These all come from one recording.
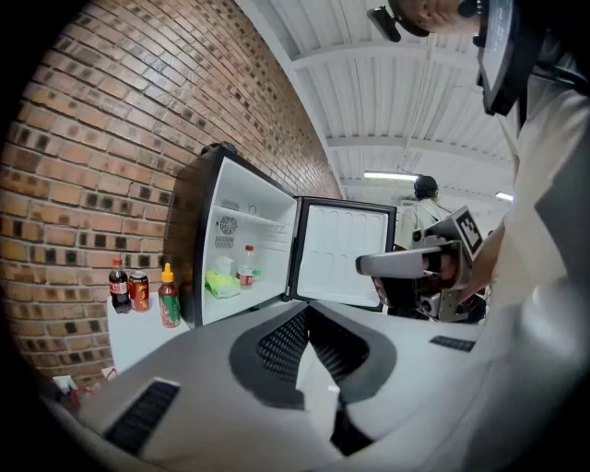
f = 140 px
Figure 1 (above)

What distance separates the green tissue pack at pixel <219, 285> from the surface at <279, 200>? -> 407 mm
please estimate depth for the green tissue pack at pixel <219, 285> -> 397 mm
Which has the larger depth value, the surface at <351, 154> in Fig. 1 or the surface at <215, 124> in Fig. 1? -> The surface at <351, 154> in Fig. 1
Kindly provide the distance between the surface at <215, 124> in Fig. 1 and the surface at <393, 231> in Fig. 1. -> 944 mm
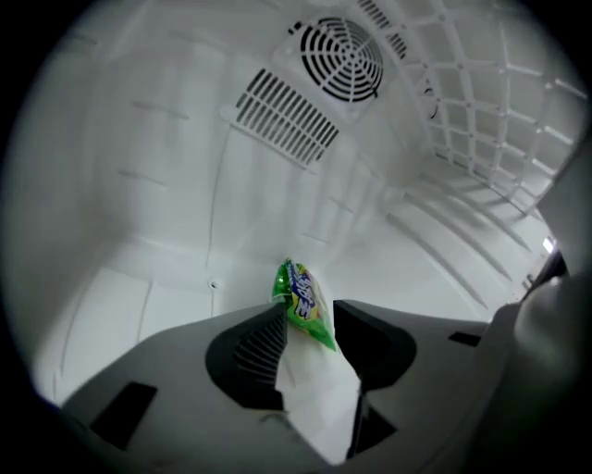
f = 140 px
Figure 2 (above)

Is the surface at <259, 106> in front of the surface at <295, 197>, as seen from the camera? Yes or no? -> Yes
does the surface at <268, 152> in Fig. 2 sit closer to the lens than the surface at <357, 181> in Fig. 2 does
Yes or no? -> Yes
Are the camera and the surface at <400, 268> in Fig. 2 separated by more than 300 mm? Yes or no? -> No
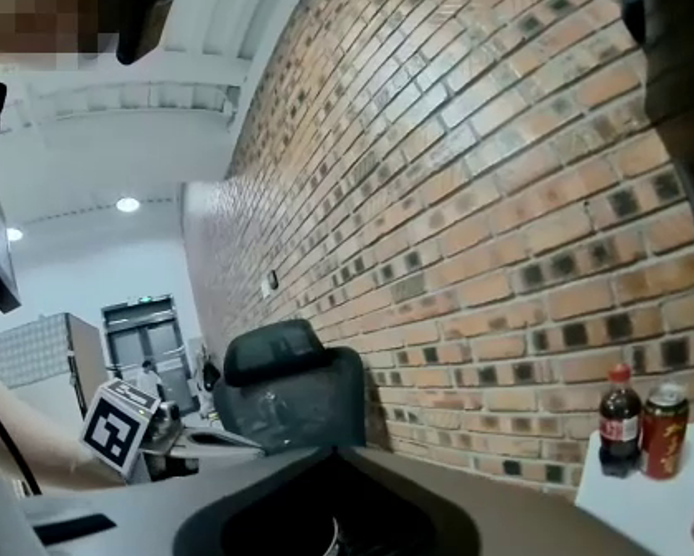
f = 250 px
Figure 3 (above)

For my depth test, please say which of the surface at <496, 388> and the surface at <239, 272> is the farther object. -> The surface at <239, 272>
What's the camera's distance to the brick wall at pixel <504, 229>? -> 434 mm
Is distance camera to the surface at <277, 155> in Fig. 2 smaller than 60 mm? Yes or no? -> No
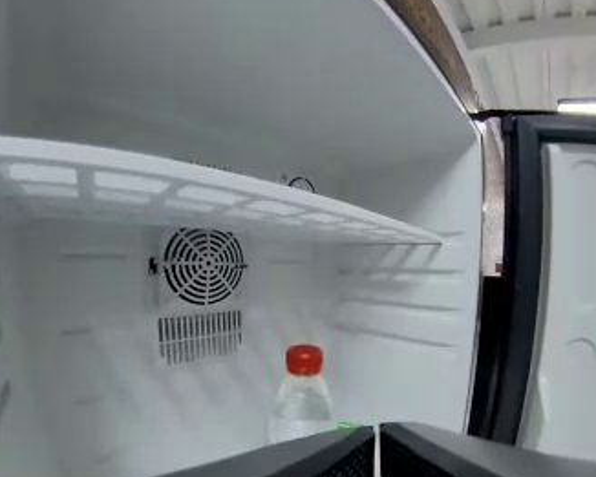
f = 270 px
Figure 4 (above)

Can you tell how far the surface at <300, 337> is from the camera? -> 346 mm
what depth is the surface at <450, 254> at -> 244 mm
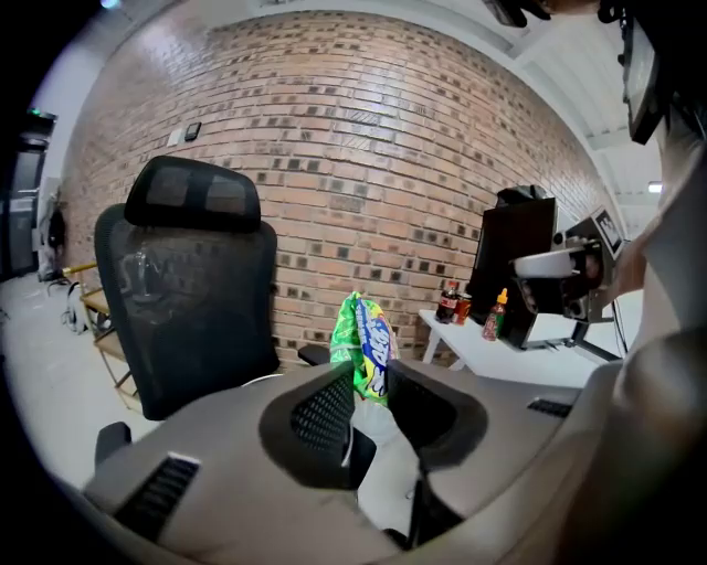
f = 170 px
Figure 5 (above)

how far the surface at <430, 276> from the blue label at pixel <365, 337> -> 606 mm
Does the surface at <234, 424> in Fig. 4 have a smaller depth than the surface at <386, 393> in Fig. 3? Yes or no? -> Yes
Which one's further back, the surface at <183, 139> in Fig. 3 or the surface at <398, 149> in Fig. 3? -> The surface at <183, 139> in Fig. 3
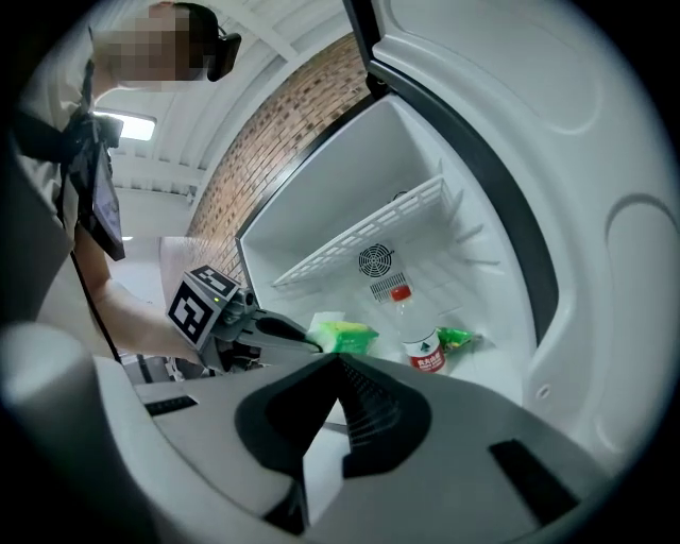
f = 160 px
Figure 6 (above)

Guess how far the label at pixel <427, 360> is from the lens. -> 205 mm
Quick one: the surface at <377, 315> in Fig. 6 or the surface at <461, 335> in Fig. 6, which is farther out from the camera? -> The surface at <377, 315> in Fig. 6
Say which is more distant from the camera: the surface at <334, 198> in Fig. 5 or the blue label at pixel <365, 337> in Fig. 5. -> The surface at <334, 198> in Fig. 5
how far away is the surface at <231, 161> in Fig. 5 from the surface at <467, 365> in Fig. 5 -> 1035 mm
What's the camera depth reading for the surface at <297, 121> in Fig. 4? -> 281 mm
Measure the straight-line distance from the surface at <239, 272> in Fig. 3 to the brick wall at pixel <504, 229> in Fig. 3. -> 1730 mm
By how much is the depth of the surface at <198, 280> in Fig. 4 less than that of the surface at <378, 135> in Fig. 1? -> 1632 mm
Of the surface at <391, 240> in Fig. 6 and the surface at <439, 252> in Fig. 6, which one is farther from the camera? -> The surface at <391, 240> in Fig. 6
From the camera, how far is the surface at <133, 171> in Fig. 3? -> 1409 mm
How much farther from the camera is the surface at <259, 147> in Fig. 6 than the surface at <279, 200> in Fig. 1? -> 180 mm
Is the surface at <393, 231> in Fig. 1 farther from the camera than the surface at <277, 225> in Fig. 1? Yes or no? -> No
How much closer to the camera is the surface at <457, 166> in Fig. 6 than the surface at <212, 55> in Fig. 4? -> 75 mm
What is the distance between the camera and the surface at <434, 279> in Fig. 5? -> 658 mm
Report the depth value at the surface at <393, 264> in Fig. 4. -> 291 mm
